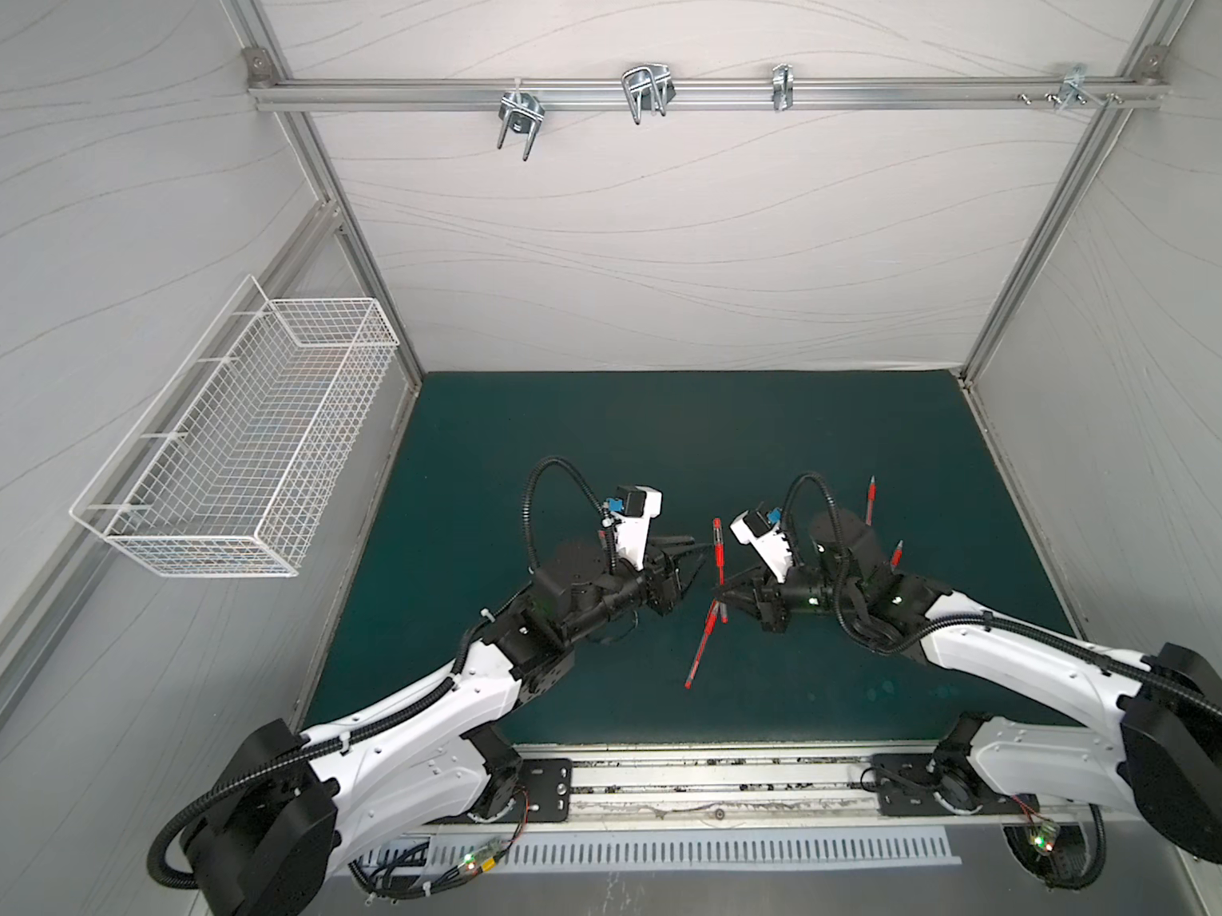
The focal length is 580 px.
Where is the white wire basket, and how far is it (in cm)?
(240, 461), 70.0 cm
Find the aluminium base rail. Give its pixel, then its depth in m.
(616, 789), 0.765 m
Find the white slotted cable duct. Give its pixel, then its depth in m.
(436, 853), 0.711 m
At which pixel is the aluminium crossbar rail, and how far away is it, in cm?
(264, 93), 78.7 cm
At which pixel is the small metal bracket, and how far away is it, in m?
(783, 97), 0.797 m
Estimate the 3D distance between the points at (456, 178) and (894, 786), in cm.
108.6
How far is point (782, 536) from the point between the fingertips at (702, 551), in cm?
10.5
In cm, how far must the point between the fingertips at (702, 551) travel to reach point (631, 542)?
11.7
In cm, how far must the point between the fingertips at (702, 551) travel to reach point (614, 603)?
14.5
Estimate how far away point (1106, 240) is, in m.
0.903
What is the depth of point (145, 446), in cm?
61.1
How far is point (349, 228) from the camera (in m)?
0.976
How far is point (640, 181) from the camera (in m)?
0.939
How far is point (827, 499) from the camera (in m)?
0.599
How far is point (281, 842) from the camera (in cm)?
39.9
